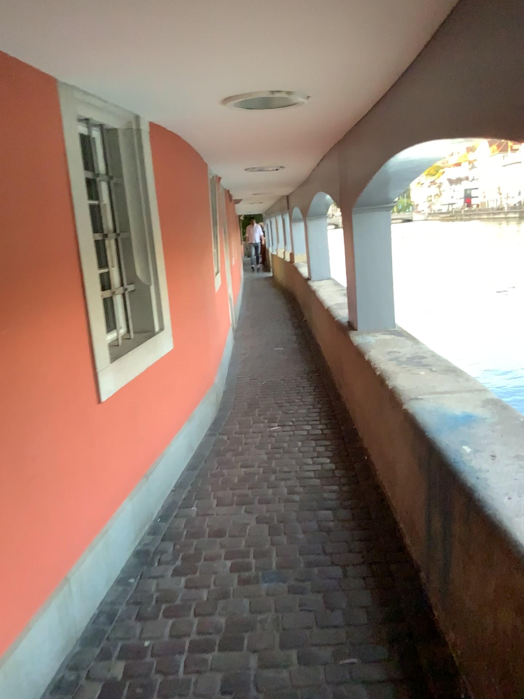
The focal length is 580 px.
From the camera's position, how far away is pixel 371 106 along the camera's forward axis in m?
2.80

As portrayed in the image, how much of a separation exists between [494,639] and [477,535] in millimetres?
253

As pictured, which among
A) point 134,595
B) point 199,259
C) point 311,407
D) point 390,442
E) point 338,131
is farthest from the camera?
point 311,407

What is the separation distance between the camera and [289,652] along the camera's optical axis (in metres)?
1.94

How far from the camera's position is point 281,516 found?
9.33ft

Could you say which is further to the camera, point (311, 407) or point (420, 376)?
point (311, 407)

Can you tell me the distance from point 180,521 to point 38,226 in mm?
1590

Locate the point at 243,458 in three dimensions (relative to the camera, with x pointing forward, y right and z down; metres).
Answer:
(3.57, -0.11, 0.72)

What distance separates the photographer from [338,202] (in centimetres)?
394

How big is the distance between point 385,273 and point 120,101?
222 cm

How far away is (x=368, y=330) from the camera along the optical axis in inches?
161

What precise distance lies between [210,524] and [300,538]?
46 cm

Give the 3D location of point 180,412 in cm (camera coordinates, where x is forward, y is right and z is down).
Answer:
(363, -50, 44)

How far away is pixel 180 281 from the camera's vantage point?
149 inches

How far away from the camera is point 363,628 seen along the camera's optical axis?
2.03 metres

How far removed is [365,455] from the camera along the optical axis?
11.0 ft

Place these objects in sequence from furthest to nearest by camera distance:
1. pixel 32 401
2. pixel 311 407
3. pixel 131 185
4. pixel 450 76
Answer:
1. pixel 311 407
2. pixel 131 185
3. pixel 32 401
4. pixel 450 76

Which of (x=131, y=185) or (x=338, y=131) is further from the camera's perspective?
(x=338, y=131)

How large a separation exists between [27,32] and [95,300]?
1.08m

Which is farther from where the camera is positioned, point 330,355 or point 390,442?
point 330,355

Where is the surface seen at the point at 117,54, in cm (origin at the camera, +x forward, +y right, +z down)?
(184, -45, -91)

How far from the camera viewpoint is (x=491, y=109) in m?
1.41

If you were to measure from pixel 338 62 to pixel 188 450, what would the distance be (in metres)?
2.42
